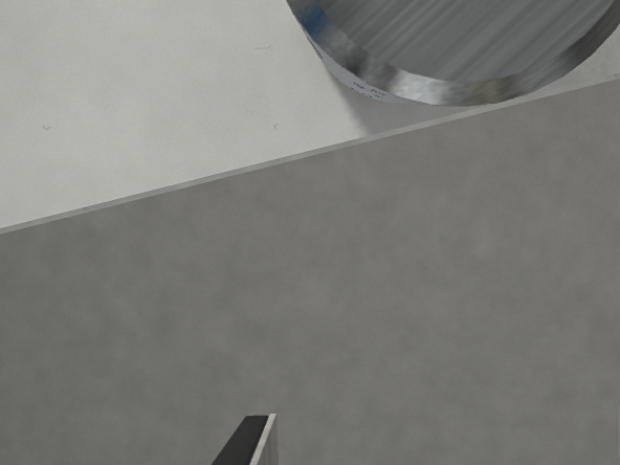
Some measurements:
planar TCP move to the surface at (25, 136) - left 131 mm, up 59 mm
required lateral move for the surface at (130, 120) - left
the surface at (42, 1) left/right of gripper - left
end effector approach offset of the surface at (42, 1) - 88 mm
